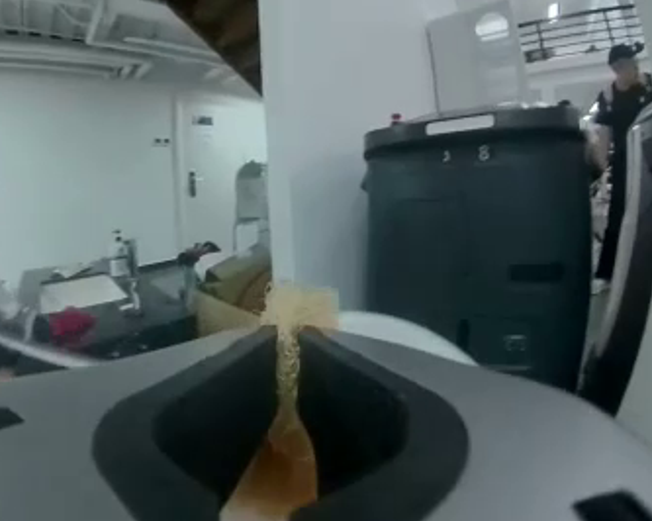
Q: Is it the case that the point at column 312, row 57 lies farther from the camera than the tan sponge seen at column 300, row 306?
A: yes
